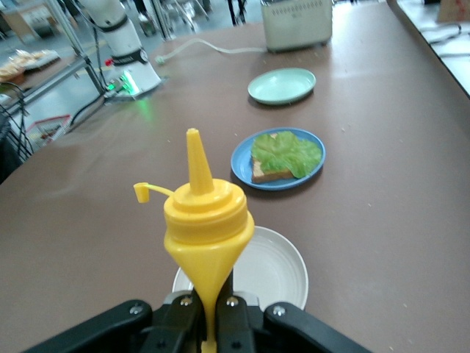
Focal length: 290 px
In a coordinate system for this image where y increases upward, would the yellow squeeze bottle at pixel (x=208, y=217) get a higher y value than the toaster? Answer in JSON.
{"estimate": "no"}
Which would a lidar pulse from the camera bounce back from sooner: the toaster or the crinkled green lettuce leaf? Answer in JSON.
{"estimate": "the crinkled green lettuce leaf"}
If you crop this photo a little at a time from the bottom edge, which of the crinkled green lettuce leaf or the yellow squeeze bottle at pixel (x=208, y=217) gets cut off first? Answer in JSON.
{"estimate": "the yellow squeeze bottle"}
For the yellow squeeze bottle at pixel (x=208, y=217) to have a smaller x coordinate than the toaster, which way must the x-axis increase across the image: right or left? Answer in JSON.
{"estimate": "right"}
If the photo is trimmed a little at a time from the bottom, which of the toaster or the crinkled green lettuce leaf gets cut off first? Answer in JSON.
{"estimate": "the crinkled green lettuce leaf"}
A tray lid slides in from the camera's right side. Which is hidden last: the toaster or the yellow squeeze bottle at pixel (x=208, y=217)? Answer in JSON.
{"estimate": "the yellow squeeze bottle"}
